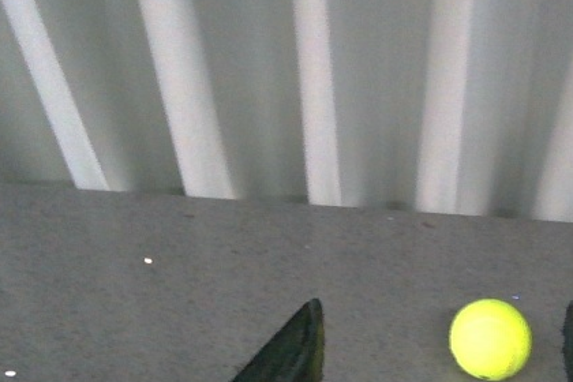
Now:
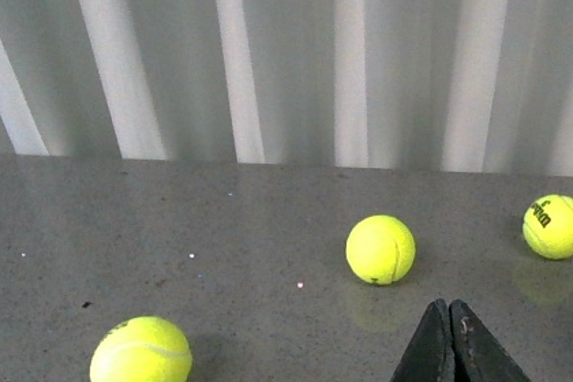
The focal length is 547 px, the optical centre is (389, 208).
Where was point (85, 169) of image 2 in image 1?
[148, 210]
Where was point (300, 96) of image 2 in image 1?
[383, 135]
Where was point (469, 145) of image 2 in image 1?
[571, 192]
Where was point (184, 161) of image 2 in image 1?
[253, 202]
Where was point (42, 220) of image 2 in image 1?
[108, 276]
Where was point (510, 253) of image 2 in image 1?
out of view
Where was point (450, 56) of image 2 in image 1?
[558, 97]
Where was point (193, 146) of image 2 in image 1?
[261, 183]
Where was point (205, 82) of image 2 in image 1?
[279, 118]
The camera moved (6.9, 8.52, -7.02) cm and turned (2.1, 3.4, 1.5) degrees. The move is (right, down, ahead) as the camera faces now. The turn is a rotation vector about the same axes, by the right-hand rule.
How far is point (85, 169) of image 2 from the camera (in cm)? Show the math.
Match in image 1: (148, 210)
Lens distortion: small
Without the rotation = (148, 210) rotated by (-2.1, -3.4, -1.5) degrees = (108, 237)
Shift in y = 237 − 169 = 68 px
Pixels from centre = 237 − 208 = 29 px
Depth = (focal length × move down − pixels from centre × move ahead) ÷ shift = (547 × 8.52 − 29 × (-7.02)) ÷ 68 = (4660.44 − (-203.58)) ÷ 68 = 4864.02 ÷ 68 = 71.5 cm
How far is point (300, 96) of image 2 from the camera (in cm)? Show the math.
Match in image 1: (383, 135)
Lens distortion: small
Without the rotation = (383, 135) rotated by (-2.1, -3.4, -1.5) degrees = (349, 156)
Shift in y = 156 − 96 = 60 px
Pixels from centre = 156 − 208 = -52 px
Depth = (focal length × move down − pixels from centre × move ahead) ÷ shift = (547 × 8.52 − (-52) × (-7.02)) ÷ 60 = (4660.44 − 365.04) ÷ 60 = 4295.4 ÷ 60 = 71.6 cm
